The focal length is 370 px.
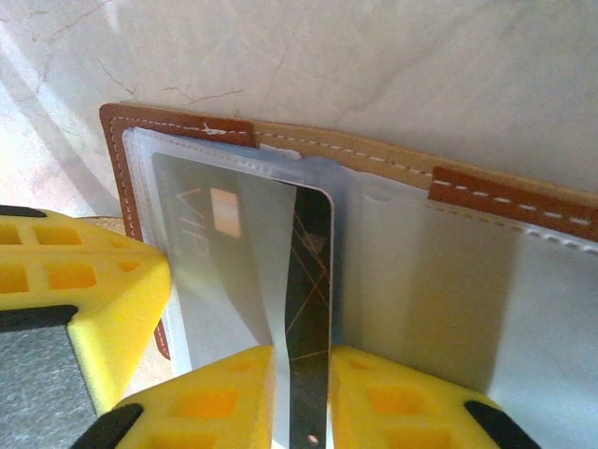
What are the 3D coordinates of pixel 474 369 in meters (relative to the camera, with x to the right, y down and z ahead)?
(0.037, 0.029, 0.075)

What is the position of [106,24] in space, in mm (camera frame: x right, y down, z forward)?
(-52, -55, 100)

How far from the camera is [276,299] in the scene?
97 mm

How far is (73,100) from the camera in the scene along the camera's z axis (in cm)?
12.4

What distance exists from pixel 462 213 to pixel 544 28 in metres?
0.030

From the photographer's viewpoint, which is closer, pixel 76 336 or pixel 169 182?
pixel 76 336

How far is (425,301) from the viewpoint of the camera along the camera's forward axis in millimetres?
76

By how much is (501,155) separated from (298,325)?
61 mm

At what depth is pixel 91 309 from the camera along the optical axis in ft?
0.256

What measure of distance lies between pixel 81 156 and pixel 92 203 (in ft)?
0.064

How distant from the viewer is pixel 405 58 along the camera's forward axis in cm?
6.3

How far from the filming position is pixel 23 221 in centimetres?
9.7

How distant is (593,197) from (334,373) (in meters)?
0.055

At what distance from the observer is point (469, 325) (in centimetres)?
7.3

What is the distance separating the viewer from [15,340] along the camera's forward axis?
67 millimetres

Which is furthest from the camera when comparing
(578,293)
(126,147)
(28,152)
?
(28,152)

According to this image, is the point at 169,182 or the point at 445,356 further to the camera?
the point at 169,182

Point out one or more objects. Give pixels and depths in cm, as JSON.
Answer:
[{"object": "dark card", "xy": [310, 281], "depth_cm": 8.8}]
